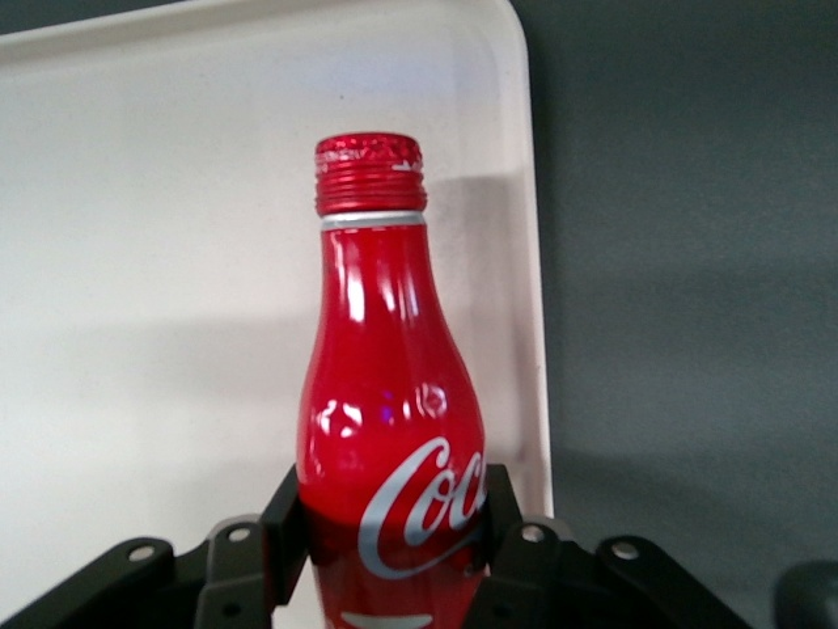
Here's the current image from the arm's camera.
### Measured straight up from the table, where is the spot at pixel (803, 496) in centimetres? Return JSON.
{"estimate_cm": 0.0}

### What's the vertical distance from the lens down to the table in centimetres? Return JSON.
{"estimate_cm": 18.9}

